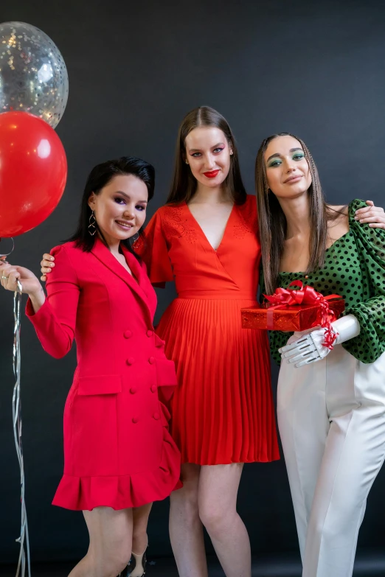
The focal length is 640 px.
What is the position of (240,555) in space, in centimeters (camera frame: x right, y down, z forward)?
(19, 103, 246)

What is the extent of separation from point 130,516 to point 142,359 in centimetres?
53

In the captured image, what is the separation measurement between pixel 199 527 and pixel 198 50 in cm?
227

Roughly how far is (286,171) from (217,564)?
202cm

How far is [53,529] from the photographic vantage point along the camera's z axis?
3.28m

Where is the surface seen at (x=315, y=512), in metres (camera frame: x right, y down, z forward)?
(0.42, 0.77, 2.19)

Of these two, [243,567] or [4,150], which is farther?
[243,567]

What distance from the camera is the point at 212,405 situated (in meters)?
2.44

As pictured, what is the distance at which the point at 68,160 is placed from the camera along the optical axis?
127 inches

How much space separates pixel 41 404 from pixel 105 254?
4.35ft

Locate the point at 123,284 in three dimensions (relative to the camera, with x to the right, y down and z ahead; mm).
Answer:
(-238, -13, 2207)

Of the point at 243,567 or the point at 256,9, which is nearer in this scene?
the point at 243,567

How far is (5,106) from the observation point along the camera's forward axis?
2.00 metres

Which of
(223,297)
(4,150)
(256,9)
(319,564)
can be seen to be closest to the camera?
(4,150)

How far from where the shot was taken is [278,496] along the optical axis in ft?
10.9

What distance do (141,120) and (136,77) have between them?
8.8 inches

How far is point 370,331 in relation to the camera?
85.0 inches

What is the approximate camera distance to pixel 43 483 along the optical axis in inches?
128

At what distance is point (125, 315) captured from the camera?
218 centimetres

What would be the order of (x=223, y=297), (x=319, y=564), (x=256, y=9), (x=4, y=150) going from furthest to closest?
(x=256, y=9) > (x=223, y=297) > (x=319, y=564) > (x=4, y=150)

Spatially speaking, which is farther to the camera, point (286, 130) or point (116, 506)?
point (286, 130)

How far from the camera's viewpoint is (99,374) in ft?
7.00

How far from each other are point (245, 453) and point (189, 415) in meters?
0.25
